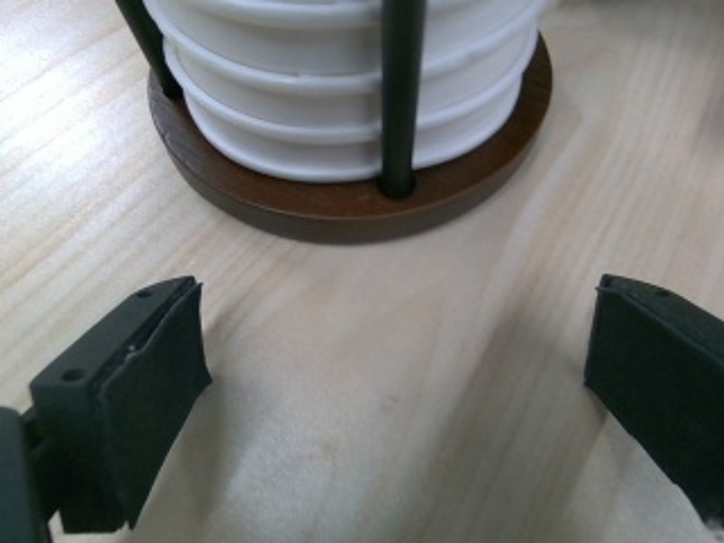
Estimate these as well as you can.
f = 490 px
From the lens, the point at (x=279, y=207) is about 4.3 in away.
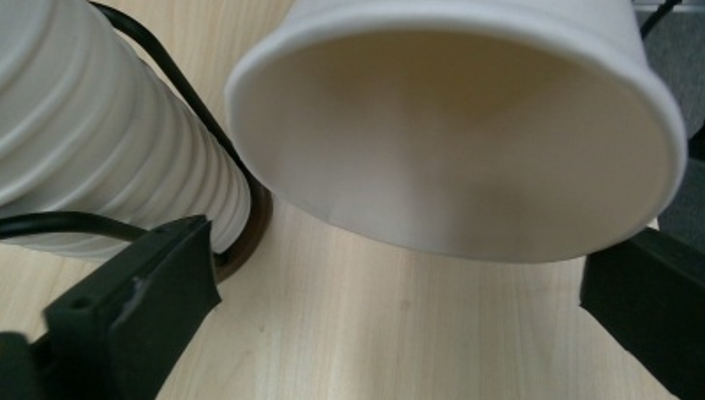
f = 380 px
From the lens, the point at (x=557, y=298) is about 8.8 in away.
